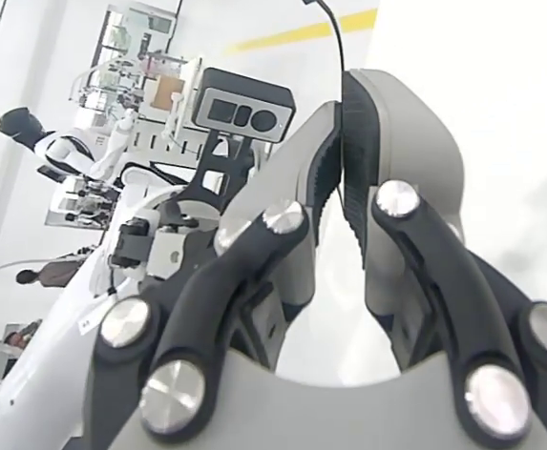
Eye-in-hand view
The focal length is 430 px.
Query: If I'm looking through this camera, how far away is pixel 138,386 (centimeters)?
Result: Approximately 7.7 centimeters
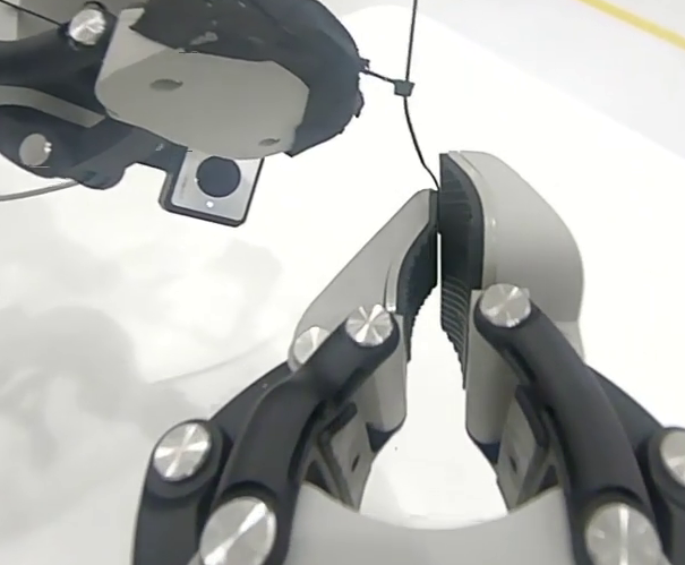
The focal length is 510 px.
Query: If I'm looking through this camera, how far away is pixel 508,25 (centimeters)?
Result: Approximately 179.1 centimeters
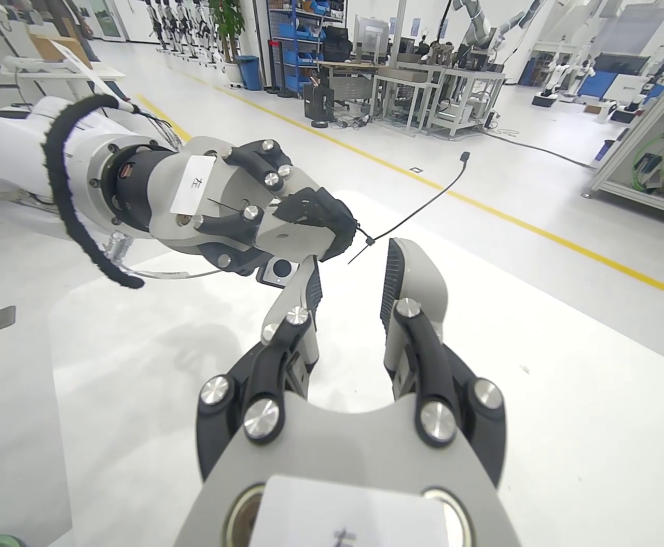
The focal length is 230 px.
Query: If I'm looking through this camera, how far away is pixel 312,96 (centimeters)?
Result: Approximately 342.9 centimeters
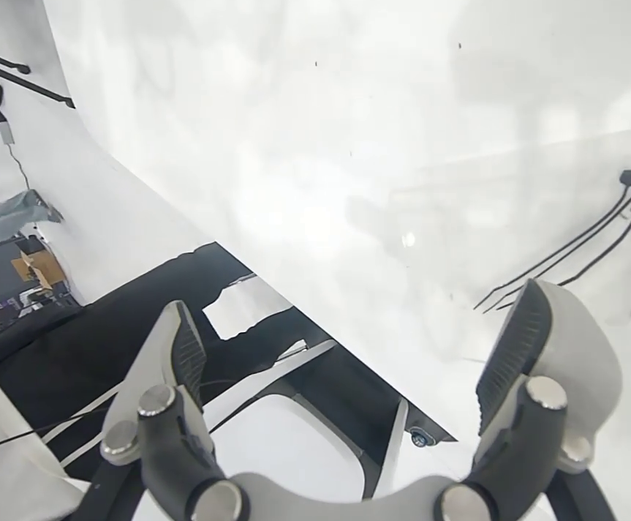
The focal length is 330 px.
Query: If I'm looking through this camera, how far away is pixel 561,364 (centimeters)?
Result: Approximately 7.0 centimeters
